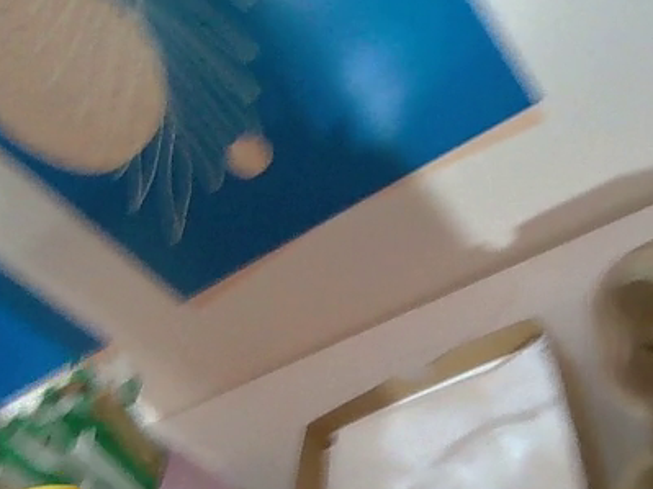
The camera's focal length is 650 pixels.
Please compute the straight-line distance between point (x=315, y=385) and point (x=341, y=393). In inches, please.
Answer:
1.9
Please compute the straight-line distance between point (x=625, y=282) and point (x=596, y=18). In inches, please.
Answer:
7.8
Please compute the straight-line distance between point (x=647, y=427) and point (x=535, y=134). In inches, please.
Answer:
10.6
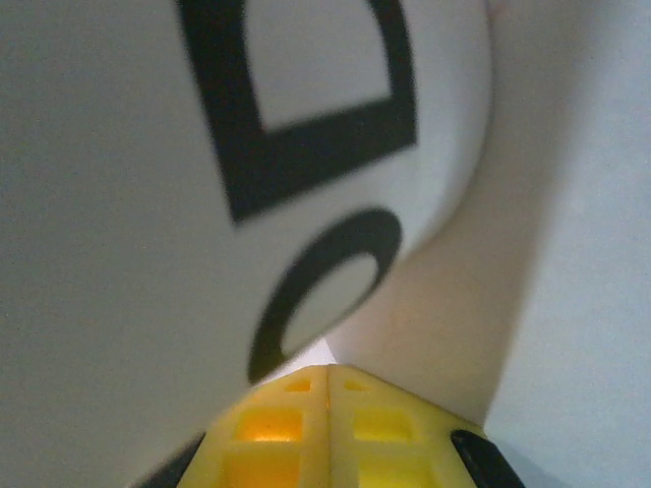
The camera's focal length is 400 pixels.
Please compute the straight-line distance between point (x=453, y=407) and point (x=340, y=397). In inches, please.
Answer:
0.8
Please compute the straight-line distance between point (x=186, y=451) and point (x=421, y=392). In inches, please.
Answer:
1.8
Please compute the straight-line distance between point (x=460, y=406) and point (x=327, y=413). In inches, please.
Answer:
1.0
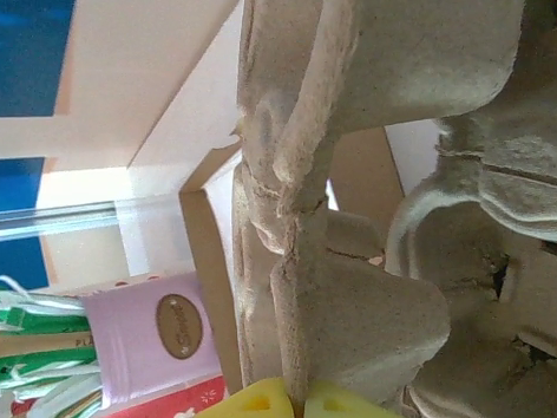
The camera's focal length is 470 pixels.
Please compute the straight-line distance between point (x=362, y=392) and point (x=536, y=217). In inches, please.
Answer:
3.0
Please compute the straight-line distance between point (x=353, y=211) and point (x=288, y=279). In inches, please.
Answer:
6.2
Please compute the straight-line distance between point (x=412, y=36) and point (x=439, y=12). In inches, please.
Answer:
0.3
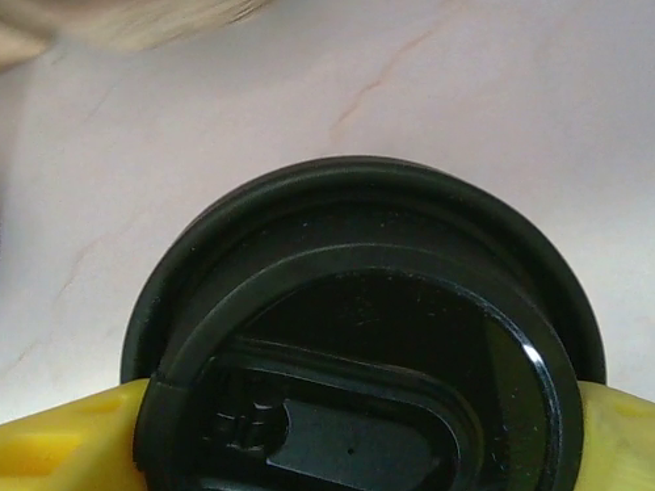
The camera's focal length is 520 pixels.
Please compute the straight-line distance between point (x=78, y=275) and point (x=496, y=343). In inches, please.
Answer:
9.2
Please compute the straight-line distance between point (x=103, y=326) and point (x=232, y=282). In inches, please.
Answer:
8.3
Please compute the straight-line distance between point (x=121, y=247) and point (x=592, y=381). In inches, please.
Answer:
8.7
